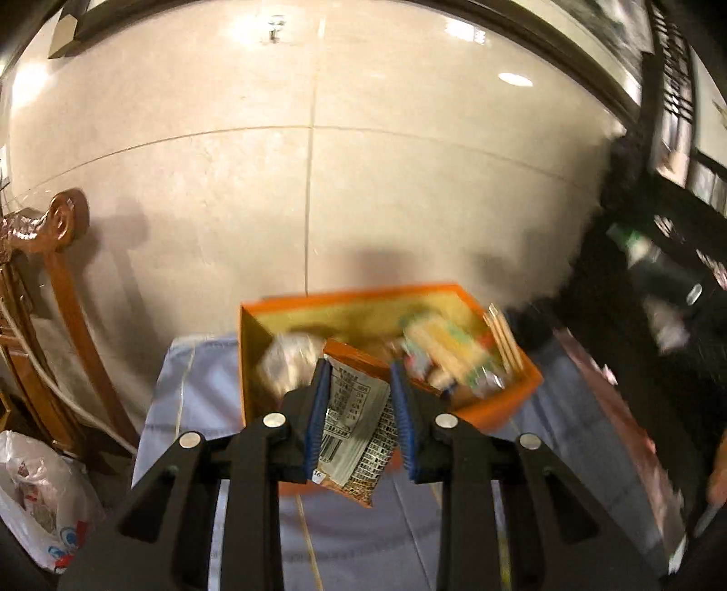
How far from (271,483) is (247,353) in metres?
0.264

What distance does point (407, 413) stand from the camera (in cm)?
9.0

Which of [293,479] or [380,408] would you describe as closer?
[293,479]

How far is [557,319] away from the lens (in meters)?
0.449

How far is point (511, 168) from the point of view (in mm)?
349

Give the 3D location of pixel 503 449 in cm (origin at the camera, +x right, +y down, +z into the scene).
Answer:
(4.5, 4.6, 7.0)

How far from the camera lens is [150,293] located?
35.8cm

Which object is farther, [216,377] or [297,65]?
[216,377]

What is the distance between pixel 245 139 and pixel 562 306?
0.585 metres

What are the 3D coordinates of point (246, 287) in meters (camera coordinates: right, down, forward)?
(-0.166, -0.021, 0.391)

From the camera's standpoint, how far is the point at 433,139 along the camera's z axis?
31.4 cm

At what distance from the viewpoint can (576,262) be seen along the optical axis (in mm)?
376

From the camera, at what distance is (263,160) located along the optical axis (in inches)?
11.61

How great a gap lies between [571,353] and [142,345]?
0.855 metres

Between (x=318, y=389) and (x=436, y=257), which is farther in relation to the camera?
(x=436, y=257)

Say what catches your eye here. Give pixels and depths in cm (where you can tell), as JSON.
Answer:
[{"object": "orange box", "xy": [505, 409], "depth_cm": 28.8}, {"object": "carved wooden chair", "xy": [59, 255]}, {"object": "white plastic bag", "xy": [41, 496]}, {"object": "beige tiled wall", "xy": [364, 182], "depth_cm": 33.6}, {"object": "pale blue cloth", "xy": [196, 391], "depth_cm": 33.1}, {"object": "orange snack packet", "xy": [357, 425], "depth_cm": 12.1}]

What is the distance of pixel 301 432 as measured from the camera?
8.0 centimetres

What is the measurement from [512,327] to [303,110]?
500 millimetres
